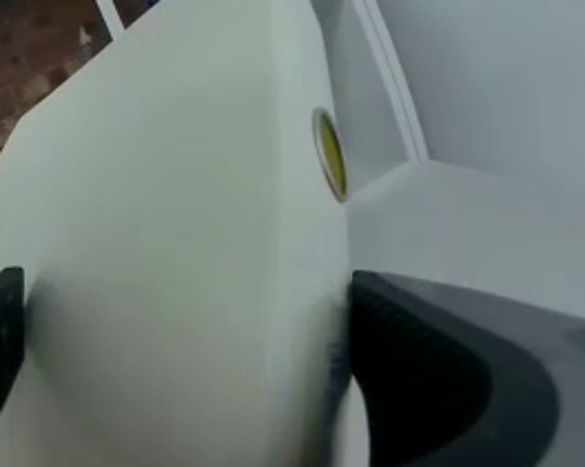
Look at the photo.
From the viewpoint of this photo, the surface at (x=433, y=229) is 349 mm away.
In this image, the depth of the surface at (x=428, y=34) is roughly 475 mm.
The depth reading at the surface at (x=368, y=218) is 390 mm.
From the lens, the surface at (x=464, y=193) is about 374 mm away.
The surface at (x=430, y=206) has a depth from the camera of 375 mm.
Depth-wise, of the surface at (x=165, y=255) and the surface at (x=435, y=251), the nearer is the surface at (x=165, y=255).
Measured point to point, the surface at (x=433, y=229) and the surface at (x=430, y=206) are 36 mm apart.
